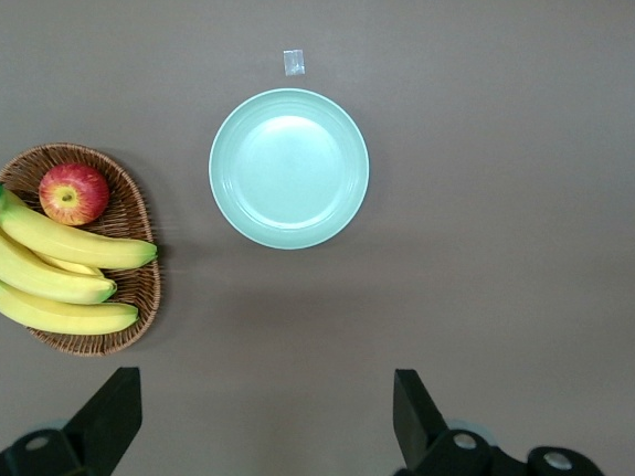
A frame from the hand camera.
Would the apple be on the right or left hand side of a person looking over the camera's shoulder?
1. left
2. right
1. left
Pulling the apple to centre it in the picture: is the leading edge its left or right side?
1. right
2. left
1. right
